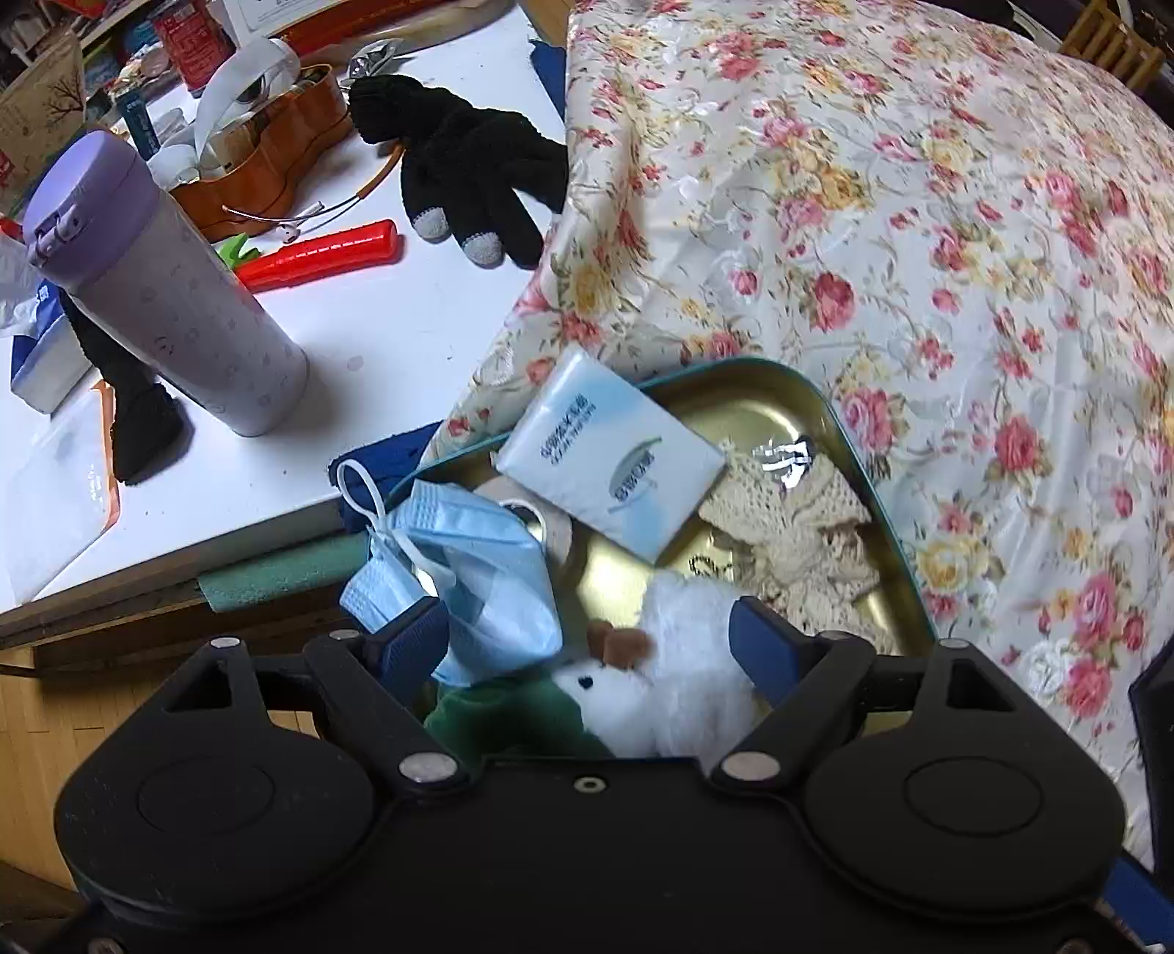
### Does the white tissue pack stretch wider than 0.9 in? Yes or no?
Yes.

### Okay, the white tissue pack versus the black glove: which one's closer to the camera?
The white tissue pack.

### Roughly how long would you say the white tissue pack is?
About 2.8 in.

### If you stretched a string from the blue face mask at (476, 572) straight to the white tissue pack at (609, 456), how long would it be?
About 2.4 in.

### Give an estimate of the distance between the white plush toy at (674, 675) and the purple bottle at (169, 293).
About 9.2 in.

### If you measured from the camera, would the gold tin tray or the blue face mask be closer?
The blue face mask.

